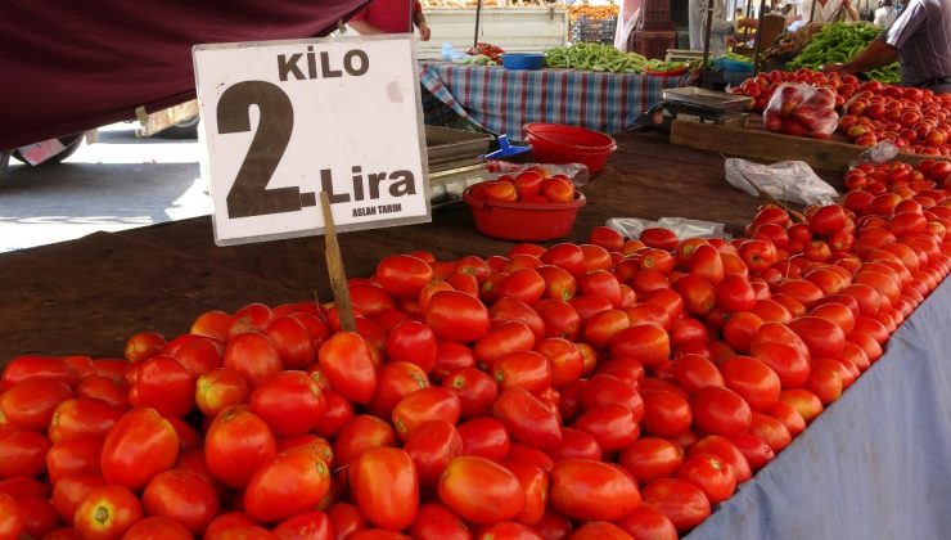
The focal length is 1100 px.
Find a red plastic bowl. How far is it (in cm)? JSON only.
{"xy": [523, 217], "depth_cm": 226.0}
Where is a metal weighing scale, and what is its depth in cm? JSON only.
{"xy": [698, 108], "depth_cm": 339.7}
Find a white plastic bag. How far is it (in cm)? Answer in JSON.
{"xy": [670, 224], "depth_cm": 237.2}
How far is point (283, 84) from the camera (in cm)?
164.4
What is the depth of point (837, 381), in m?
1.744
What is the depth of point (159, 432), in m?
1.434
